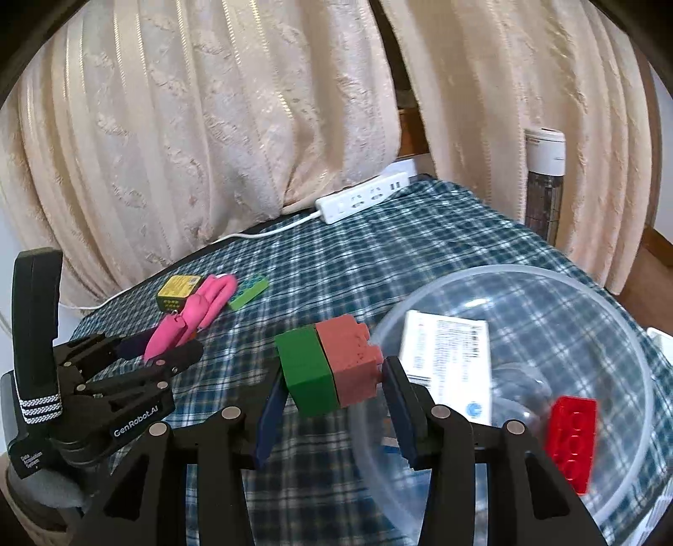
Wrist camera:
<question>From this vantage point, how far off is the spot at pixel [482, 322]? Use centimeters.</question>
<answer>Estimated at 17 centimeters.</answer>
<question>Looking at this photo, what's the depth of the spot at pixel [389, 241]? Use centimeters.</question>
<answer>It's roughly 34 centimeters from the lens.</answer>
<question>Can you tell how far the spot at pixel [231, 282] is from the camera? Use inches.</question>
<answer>I'd say 13 inches.</answer>
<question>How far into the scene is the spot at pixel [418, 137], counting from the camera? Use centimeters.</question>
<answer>About 48 centimeters.</answer>
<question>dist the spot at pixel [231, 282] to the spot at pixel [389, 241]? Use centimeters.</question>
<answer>Estimated: 22 centimeters.</answer>
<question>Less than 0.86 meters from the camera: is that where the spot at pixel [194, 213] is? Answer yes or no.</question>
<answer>yes</answer>
